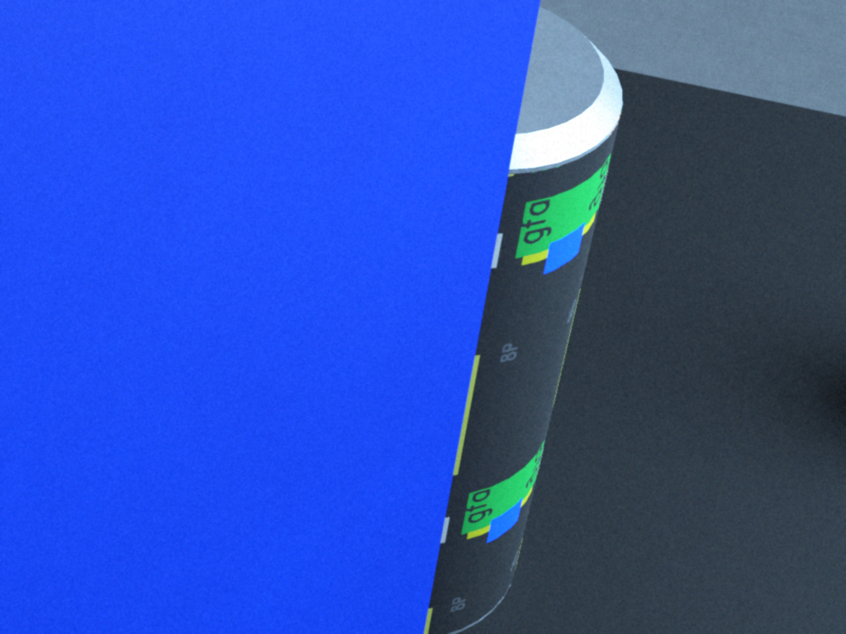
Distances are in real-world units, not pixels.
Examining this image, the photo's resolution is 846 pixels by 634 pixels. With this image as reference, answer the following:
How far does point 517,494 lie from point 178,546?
13.7 centimetres

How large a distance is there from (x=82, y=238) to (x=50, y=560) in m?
0.046

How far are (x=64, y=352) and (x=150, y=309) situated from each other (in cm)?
1.2

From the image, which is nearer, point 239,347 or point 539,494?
point 239,347

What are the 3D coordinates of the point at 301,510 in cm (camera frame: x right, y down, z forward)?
(-1.7, 2.7, 24.8)

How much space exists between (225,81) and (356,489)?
0.091 metres

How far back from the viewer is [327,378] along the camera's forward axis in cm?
23.3

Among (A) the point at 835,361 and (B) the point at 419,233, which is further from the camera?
(A) the point at 835,361

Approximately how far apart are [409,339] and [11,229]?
0.086 m

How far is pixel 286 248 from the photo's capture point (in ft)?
0.682

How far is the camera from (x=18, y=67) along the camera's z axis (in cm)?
15.8

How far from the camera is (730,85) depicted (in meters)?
1.775

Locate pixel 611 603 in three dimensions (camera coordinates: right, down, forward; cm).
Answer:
(4.2, 6.4, 39.0)

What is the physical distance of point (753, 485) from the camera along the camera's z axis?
1.385 feet

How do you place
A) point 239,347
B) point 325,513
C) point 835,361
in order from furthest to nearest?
point 835,361
point 325,513
point 239,347

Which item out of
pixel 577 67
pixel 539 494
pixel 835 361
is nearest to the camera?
pixel 577 67

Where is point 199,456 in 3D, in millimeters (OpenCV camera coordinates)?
(-28, 17, 218)

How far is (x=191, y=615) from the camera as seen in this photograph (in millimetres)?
239

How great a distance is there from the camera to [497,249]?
0.981 ft

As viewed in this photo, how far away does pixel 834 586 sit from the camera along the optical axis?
401mm

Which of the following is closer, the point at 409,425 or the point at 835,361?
the point at 409,425

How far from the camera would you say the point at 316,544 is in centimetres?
25.7

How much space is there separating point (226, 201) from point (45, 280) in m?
0.025
